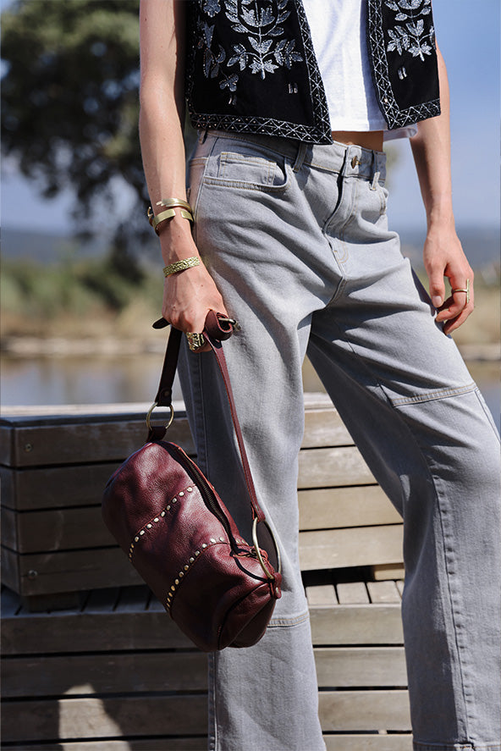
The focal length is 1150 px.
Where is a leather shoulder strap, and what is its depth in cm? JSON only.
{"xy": [167, 382], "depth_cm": 182.1}
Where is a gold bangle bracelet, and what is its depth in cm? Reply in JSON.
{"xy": [165, 217], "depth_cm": 176.4}
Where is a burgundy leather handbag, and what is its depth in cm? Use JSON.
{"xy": [194, 527], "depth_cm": 171.9}
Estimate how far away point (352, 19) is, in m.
1.847
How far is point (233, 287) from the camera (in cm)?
178.3
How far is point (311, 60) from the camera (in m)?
1.774
